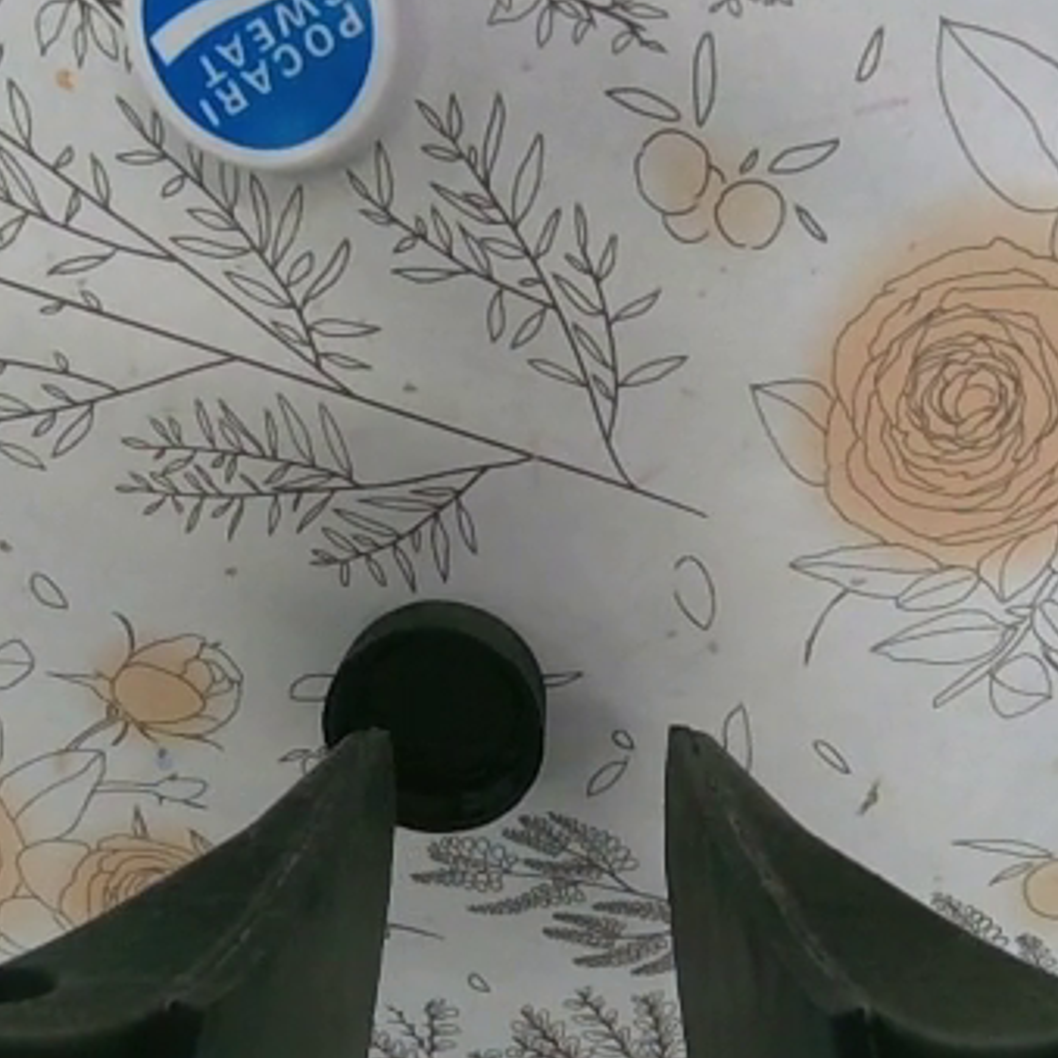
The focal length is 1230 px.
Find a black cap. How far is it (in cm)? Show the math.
Position in the image: (438, 713)
Opposite edges: (366, 628), (522, 798)
Size in the image = √((522 - 366)² + (798 - 628)²) = 231 px
Physical size ≈ 3.2 cm
Distance from the camera = focal length × physical size / size in the image = 1230 × 3.2 / 231 = 17.0 cm
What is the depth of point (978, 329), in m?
0.151
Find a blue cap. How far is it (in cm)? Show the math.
Position in the image: (266, 20)
Opposite edges: (140, 15), (401, 32)
Size in the image = √((401 - 140)² + (32 - 15)²) = 262 px
Physical size ≈ 2.7 cm
Distance from the camera = focal length × physical size / size in the image = 1230 × 2.7 / 262 = 12.7 cm
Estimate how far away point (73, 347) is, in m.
0.157
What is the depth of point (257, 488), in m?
0.164
